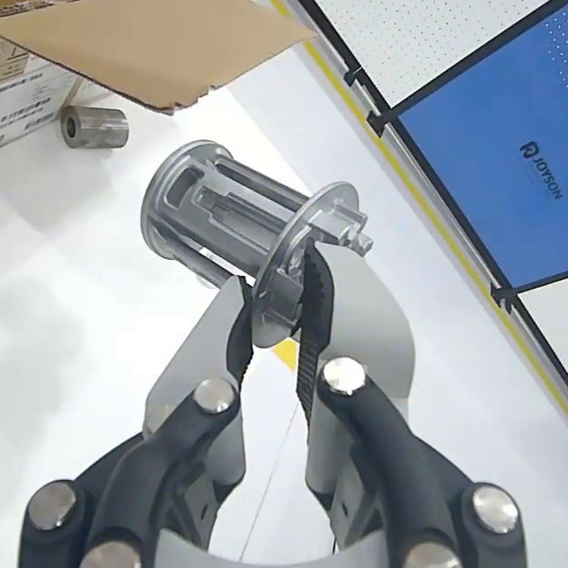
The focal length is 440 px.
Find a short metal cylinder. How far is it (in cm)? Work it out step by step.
Pixel: (94, 128)
Edge pixels: (61, 126), (129, 129)
Apparent size = sqrt((129 - 61)^2 + (129 - 126)^2) = 68 px
Real size ≈ 6.3 cm
Depth = focal length * real size / apparent size = 440 * 6.3 / 68 = 40.8 cm
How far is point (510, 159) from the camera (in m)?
2.402
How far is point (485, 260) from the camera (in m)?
2.865
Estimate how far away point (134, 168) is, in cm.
45.7
